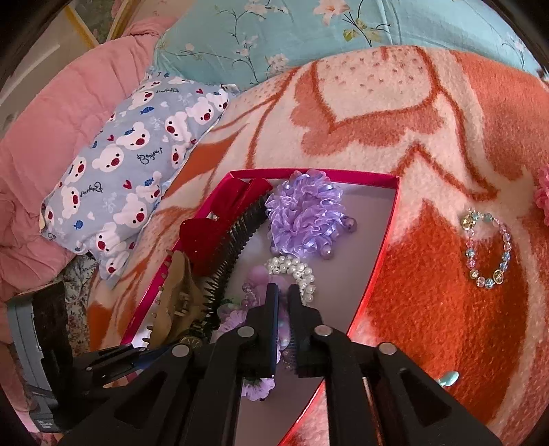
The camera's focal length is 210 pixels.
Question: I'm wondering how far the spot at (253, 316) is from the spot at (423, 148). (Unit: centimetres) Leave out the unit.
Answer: 22.8

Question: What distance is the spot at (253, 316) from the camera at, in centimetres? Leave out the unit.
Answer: 9.6

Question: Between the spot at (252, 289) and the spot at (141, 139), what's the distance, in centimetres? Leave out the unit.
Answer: 40.0

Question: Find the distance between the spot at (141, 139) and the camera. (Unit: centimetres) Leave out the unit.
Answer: 33.6

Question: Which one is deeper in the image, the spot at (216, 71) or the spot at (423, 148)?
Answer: spot at (216, 71)

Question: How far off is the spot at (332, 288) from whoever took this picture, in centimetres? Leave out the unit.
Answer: 14.7

